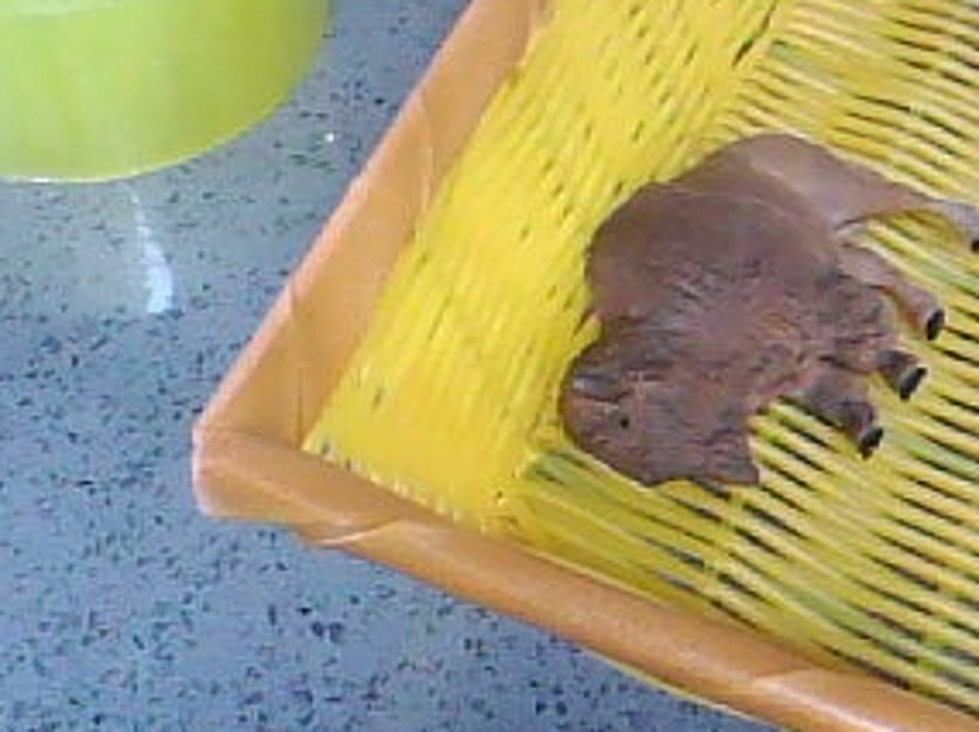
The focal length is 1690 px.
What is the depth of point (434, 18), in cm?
37.9
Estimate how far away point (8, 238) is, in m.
0.347
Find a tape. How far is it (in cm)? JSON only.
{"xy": [118, 56], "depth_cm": 33.3}
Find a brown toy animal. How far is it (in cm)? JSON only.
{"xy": [736, 283], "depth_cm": 29.0}
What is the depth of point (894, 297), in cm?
30.1
